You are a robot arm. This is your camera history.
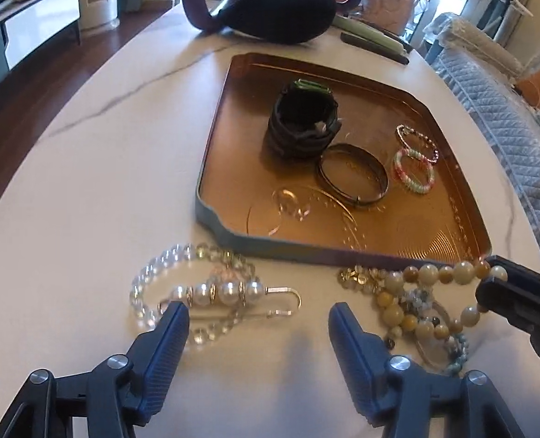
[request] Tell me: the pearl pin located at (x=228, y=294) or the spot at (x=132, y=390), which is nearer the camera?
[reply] The spot at (x=132, y=390)
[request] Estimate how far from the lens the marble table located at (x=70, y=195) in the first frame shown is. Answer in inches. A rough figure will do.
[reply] 6 inches
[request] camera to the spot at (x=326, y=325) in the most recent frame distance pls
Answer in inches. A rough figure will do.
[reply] 6 inches
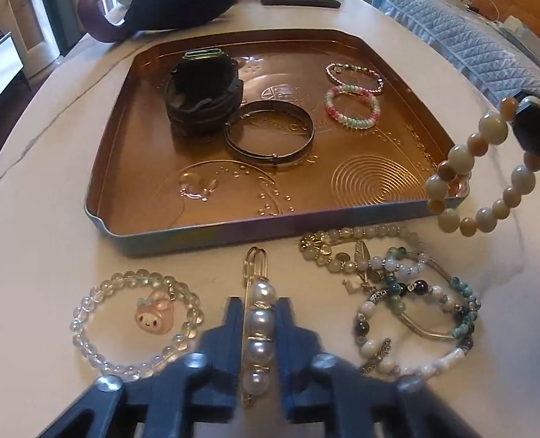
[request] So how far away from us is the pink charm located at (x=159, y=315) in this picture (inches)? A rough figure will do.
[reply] 5 inches
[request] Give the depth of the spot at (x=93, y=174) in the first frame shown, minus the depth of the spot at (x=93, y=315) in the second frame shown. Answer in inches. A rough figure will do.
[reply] 2 inches
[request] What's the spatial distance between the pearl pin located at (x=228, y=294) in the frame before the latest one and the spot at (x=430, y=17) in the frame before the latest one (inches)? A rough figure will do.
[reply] 95 inches
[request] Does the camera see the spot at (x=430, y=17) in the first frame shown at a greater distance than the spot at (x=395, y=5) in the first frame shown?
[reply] Yes
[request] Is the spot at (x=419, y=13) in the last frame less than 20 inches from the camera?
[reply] No
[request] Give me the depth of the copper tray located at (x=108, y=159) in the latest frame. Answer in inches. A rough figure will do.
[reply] 7 inches
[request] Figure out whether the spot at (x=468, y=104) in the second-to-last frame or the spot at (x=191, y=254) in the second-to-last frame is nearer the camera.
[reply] The spot at (x=191, y=254) in the second-to-last frame
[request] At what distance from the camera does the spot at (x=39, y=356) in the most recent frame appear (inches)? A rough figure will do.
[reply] 4 inches
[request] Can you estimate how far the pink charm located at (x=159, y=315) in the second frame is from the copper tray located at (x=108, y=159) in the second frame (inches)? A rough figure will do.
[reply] 4 inches
